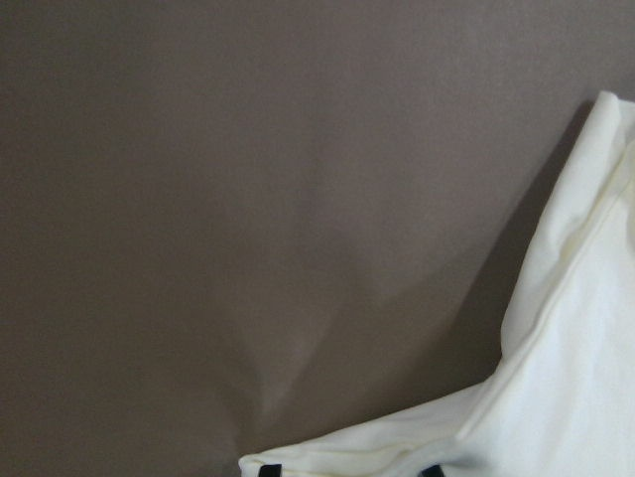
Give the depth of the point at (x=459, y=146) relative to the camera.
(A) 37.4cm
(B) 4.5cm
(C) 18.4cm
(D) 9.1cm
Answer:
(C) 18.4cm
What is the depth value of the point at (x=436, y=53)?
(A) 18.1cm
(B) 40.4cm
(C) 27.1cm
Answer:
(A) 18.1cm
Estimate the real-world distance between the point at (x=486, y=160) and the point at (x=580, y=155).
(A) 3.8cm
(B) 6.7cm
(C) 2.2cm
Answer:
(A) 3.8cm
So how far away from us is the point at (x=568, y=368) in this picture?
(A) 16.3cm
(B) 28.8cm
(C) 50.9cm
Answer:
(A) 16.3cm
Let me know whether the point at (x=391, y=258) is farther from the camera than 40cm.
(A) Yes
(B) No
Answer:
(B) No
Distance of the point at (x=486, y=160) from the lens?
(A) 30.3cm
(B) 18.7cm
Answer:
(B) 18.7cm
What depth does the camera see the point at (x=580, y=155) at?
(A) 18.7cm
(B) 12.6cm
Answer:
(A) 18.7cm
